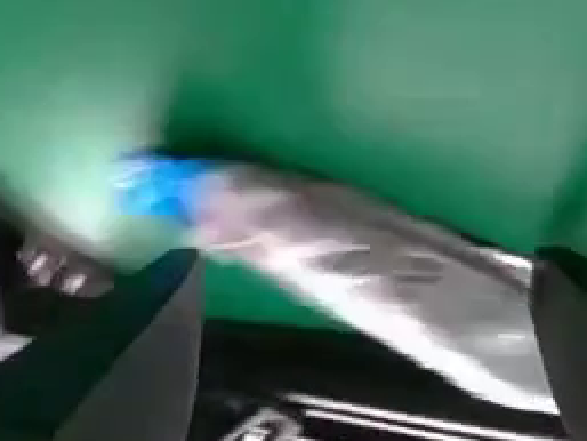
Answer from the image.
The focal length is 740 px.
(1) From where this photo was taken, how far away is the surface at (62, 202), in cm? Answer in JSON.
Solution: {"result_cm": 17}
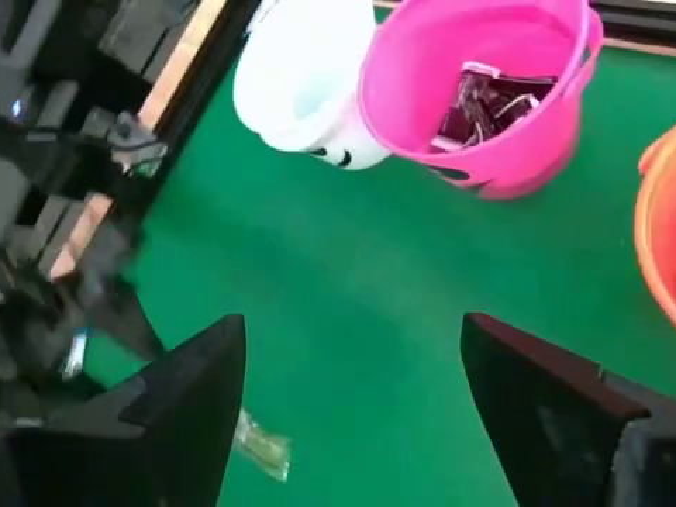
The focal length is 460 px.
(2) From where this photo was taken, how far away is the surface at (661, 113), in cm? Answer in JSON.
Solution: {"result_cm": 33}
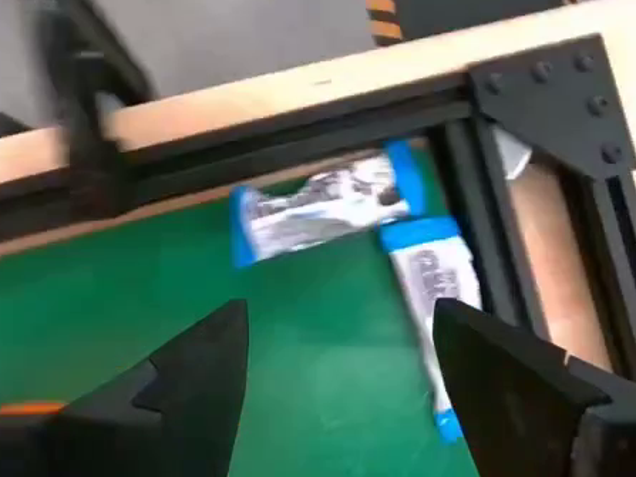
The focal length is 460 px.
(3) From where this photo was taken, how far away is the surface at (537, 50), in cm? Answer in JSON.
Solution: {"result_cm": 21}
